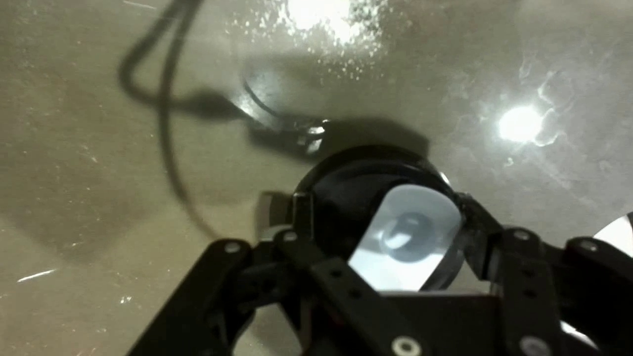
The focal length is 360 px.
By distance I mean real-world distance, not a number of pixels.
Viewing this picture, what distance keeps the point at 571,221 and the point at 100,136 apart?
10.15 inches

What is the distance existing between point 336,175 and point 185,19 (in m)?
0.102

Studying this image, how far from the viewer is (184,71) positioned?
0.587ft

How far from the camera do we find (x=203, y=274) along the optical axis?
0.102 metres

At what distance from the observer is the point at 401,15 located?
0.545 feet

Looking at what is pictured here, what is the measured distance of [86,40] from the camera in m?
0.175

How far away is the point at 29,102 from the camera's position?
0.613 feet

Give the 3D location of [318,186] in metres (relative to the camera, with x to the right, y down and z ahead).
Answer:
(0.000, 0.004, 0.173)

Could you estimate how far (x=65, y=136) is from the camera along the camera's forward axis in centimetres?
19.3

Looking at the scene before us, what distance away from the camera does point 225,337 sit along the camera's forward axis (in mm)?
99

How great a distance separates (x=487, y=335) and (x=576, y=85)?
0.149 metres

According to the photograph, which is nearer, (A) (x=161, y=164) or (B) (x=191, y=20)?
(B) (x=191, y=20)

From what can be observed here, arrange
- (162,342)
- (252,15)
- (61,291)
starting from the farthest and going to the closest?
(61,291), (252,15), (162,342)

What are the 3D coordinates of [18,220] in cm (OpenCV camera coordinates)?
(-17.5, 2.4, 21.1)

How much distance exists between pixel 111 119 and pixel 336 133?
0.117m

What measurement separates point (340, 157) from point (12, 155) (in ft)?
0.585

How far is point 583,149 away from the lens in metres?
0.184

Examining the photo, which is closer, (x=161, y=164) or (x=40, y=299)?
(x=161, y=164)

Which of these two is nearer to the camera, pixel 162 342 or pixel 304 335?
pixel 162 342

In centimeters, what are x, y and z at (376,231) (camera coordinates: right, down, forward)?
(2.5, 2.3, 15.6)

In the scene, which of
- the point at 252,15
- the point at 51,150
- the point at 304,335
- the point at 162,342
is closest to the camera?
the point at 162,342

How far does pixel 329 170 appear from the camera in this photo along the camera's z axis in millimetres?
175

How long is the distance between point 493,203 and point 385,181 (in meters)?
0.071
